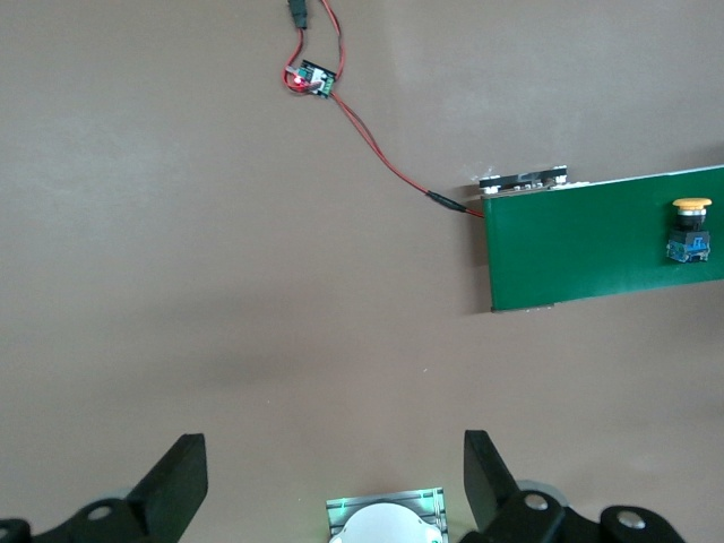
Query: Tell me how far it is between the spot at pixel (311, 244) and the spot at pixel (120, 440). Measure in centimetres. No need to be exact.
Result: 45 cm
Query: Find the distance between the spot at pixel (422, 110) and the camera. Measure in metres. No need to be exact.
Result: 0.60 m
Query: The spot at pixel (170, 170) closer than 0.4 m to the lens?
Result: no
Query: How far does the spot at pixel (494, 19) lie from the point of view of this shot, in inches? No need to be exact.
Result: 23 in
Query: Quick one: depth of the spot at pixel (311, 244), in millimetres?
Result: 638 mm
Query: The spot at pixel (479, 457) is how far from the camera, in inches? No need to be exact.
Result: 5 in
